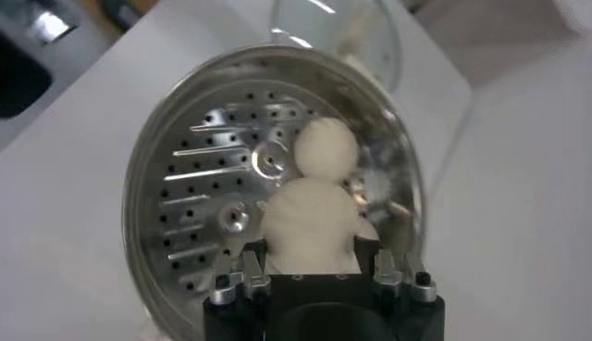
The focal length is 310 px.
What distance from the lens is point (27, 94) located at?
775 mm

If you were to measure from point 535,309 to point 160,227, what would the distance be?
1.505ft

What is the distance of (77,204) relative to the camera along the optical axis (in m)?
0.385

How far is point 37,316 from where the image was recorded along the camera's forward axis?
0.356 m

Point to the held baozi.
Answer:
[310,227]

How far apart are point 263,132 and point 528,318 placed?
40.5 cm

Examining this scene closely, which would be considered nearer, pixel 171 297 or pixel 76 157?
pixel 171 297

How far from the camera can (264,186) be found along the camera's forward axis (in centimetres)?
33.8

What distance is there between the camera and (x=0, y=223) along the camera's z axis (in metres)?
0.353

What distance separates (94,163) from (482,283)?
574 mm

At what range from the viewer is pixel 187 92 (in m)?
0.272

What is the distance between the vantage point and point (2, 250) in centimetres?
35.0

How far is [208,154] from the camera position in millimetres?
315

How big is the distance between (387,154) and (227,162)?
0.187m

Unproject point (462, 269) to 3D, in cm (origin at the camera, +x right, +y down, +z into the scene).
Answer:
(26.6, 15.0, 48.9)

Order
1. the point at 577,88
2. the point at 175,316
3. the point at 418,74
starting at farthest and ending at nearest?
the point at 418,74 > the point at 577,88 > the point at 175,316

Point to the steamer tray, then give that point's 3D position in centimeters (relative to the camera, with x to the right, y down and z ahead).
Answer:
(199, 186), at (-10.0, 1.1, 30.9)

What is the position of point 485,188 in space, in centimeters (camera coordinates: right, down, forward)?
(34.1, 2.3, 55.2)

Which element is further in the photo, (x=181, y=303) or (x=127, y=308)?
(x=127, y=308)
